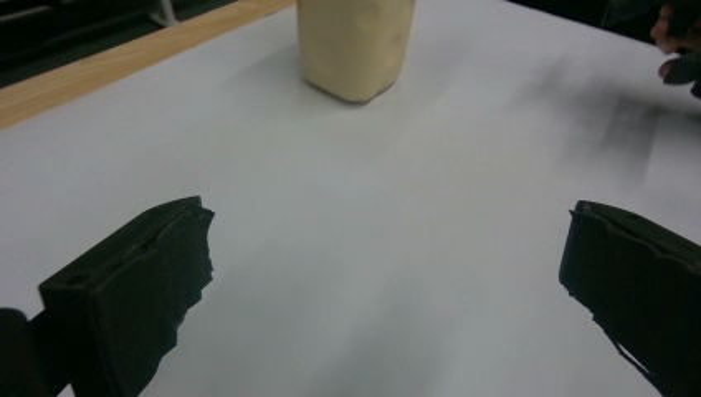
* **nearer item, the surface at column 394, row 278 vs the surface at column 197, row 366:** the surface at column 197, row 366
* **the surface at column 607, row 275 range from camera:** 3.0 in
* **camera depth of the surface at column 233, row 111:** 12.7 in
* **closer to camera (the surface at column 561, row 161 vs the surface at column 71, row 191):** the surface at column 71, row 191
